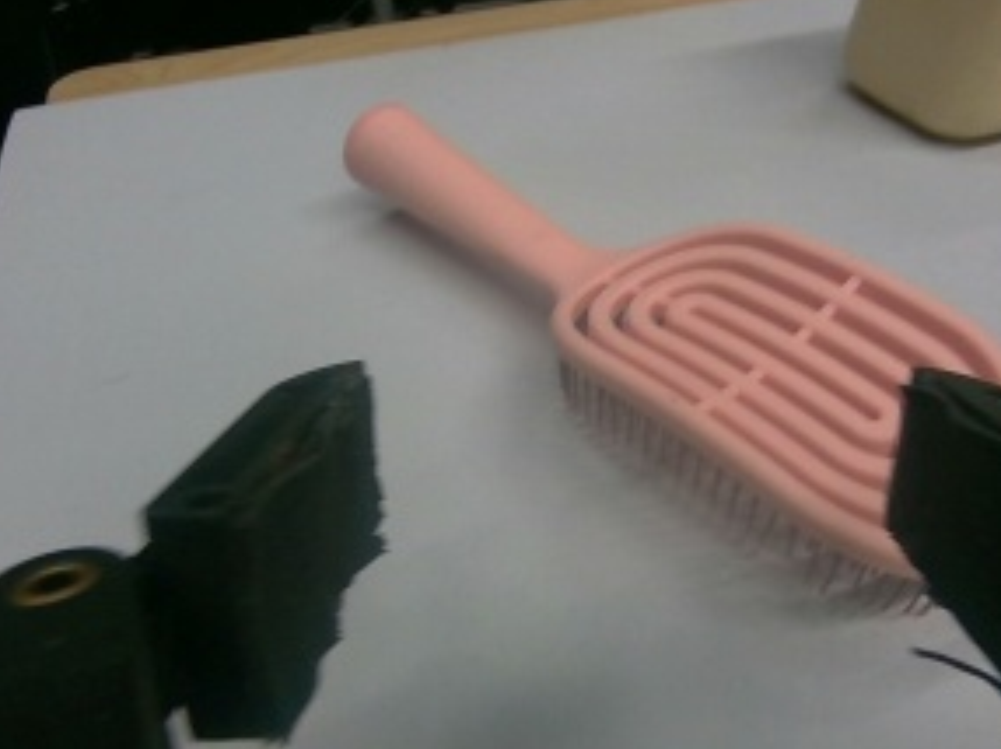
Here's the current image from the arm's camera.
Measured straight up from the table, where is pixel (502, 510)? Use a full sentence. Measured up from the table, pixel (502, 510) is at 0.0 cm.
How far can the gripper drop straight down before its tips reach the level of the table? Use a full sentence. The tool tip's height over the table is 6.6 cm.
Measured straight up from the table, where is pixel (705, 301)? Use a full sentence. Relative to the table, the height of pixel (705, 301) is 3.1 cm.
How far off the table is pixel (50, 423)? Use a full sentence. Relative to the table, the height of pixel (50, 423) is 0.0 cm.
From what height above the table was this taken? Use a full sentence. The lens's height over the table is 15.2 cm.
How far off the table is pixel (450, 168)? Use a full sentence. Pixel (450, 168) is 3.0 cm above the table.
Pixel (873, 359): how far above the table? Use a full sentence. Pixel (873, 359) is 3.4 cm above the table.
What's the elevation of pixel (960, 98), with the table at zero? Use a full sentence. Pixel (960, 98) is 2.1 cm above the table.
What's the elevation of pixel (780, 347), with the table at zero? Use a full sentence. Measured up from the table, pixel (780, 347) is at 3.2 cm.
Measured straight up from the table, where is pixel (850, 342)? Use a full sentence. Relative to the table, the height of pixel (850, 342) is 3.4 cm.
